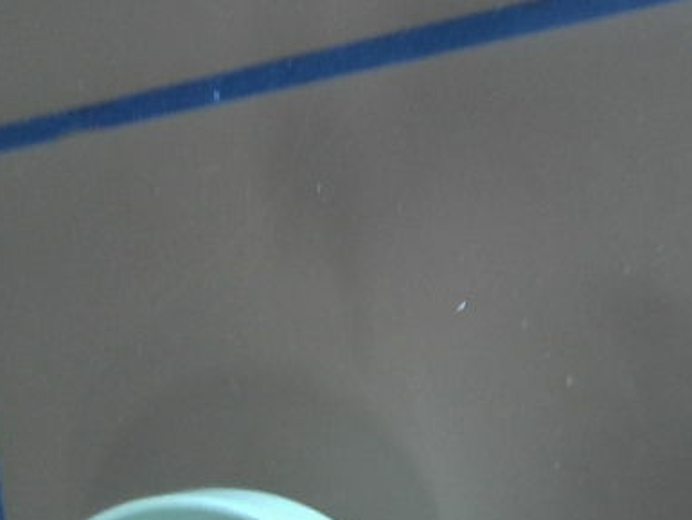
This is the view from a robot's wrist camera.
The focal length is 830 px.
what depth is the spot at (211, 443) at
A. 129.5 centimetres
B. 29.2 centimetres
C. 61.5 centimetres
B. 29.2 centimetres
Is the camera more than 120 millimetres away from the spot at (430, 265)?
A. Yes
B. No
A. Yes
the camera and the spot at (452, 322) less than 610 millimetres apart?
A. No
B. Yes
B. Yes
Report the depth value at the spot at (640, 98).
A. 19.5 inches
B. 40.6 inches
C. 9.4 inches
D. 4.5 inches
C. 9.4 inches
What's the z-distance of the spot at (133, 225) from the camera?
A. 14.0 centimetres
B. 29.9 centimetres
B. 29.9 centimetres
